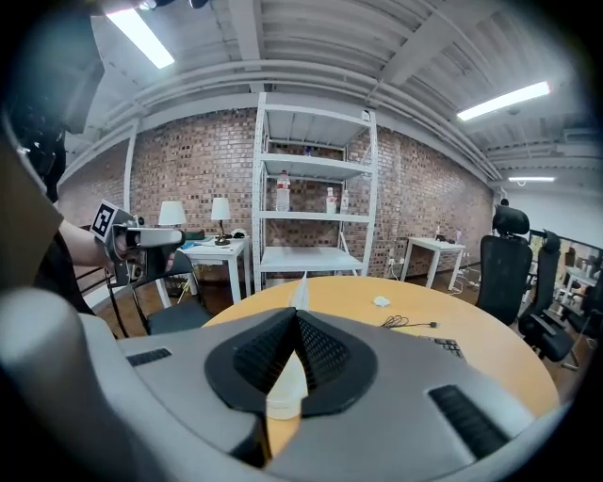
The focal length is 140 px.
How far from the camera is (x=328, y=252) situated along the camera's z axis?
4.892 feet

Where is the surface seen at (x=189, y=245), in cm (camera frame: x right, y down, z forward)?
(-89.0, 4.4, 99.0)

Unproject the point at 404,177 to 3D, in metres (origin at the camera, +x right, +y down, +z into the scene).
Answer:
(1.493, -0.889, 1.663)

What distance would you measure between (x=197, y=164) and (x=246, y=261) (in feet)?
4.460

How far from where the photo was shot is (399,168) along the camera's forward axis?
1631 mm

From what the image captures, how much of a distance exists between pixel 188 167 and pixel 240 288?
67.51 inches

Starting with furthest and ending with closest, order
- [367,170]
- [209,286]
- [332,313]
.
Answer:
1. [209,286]
2. [367,170]
3. [332,313]

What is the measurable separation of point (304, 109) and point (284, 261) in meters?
1.221

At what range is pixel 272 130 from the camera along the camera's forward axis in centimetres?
116.8

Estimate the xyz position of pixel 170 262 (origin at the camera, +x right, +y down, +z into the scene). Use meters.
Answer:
(-0.252, 0.044, 0.219)

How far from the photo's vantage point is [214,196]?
153.8cm

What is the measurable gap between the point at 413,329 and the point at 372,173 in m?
1.109

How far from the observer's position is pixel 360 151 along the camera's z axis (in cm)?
154.8

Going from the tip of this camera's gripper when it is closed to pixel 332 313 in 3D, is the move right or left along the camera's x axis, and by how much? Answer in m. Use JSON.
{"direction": "right", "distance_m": 0.105}

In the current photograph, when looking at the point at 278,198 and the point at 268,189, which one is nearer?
the point at 278,198

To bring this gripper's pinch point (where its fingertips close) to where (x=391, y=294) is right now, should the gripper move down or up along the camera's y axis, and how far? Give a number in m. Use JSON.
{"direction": "down", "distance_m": 0.160}

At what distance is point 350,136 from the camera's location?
1.196m

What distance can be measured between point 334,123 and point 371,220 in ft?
2.923

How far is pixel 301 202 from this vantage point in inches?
63.74

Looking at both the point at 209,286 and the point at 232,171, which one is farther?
the point at 209,286

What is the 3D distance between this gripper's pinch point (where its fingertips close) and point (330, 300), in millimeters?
403

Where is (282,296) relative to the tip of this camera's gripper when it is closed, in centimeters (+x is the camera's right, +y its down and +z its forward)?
(-5.5, 14.8, 37.9)

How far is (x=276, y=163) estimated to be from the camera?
3.345ft

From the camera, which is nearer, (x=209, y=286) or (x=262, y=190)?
(x=262, y=190)

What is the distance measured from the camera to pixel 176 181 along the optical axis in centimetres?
143.1

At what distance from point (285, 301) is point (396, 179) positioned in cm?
210.6

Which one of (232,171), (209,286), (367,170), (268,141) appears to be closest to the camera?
(367,170)
